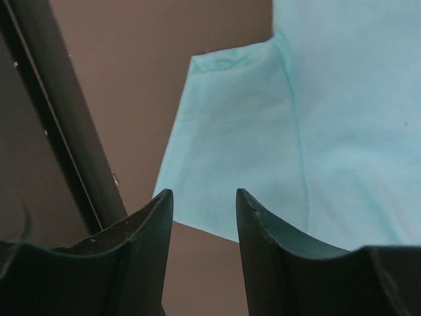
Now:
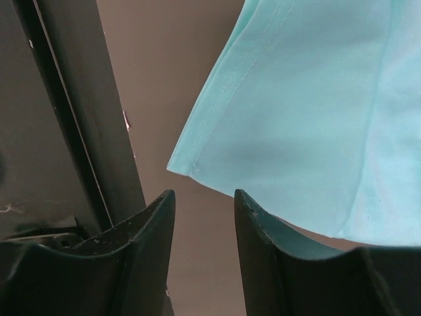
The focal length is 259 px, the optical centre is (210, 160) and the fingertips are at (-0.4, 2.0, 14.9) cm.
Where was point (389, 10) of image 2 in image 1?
[285, 82]
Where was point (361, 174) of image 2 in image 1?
[309, 205]
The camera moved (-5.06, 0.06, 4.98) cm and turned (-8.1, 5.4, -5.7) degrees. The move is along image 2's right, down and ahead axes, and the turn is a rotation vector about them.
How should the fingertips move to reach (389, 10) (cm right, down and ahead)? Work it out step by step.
Same point in image 1: (285, 82)
Lens distortion: small
Without the rotation = (285, 82) rotated by (8.1, -5.4, 5.7) degrees = (272, 50)
Disparity in x = 272 - 389 = -117 px
Pixels from centre = 272 - 210 = 62 px
Depth = (focal length × move right - pixels from centre × move ahead) / disparity = (259 × (-5.06) - 62 × 4.98) / (-117) = (-1310.54 - 308.76) / (-117) = -1619.3 / (-117) = 13.8 cm
Right of the camera ≈ 9.7 cm
Down from the camera ≈ -8.1 cm
Offset = (right, down, depth) - fingertips = (9.7, -8.1, 13.8) - (-0.4, 2.0, 14.9) = (10.1, -10.1, -1.1) cm
Would the fingertips close on that exact spot? no
